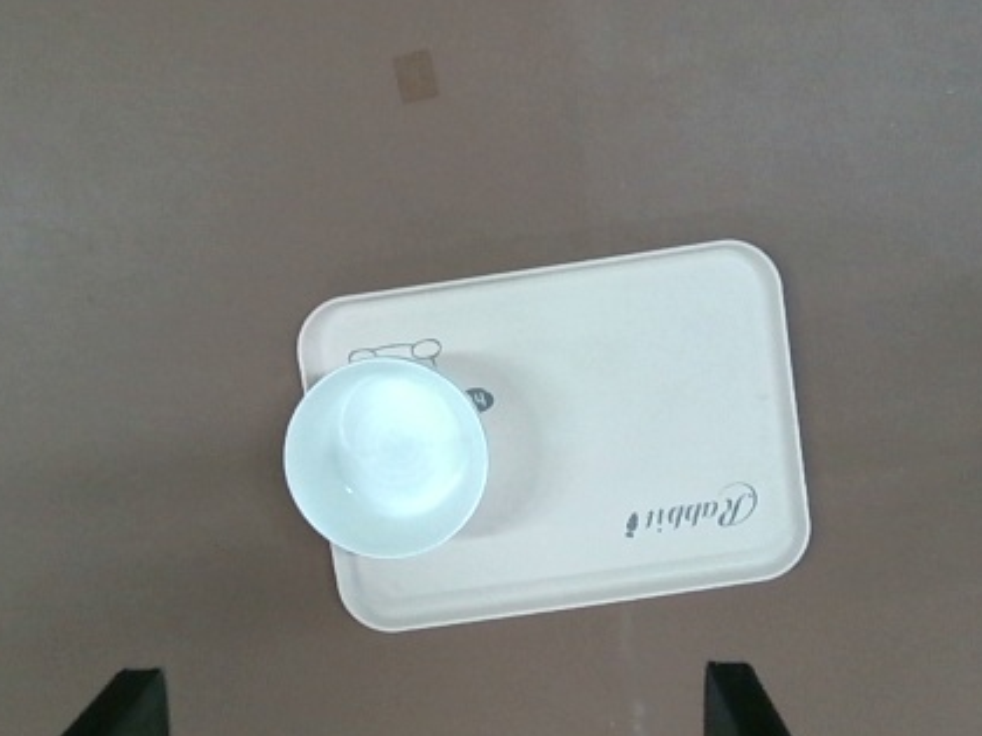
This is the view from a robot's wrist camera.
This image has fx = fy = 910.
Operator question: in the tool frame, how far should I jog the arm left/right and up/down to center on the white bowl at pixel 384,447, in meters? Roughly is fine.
left: 0.06 / down: 0.04
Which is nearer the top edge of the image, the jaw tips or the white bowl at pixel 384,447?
the white bowl at pixel 384,447
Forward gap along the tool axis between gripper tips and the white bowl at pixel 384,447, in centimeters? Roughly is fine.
40
